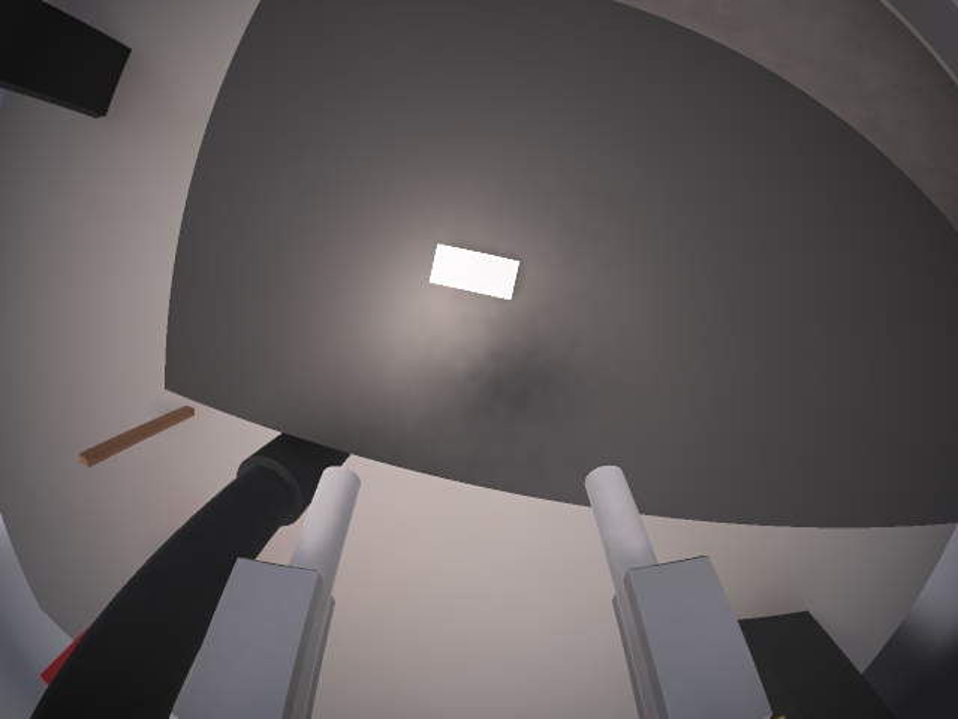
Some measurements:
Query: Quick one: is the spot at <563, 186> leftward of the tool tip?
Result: No.
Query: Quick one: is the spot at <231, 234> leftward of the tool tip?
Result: Yes.
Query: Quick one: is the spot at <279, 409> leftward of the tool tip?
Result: Yes.
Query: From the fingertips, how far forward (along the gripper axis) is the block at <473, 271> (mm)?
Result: 226 millimetres.
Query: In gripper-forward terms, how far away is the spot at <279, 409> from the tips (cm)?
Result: 23.3 centimetres.
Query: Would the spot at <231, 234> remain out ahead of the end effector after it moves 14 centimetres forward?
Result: Yes.
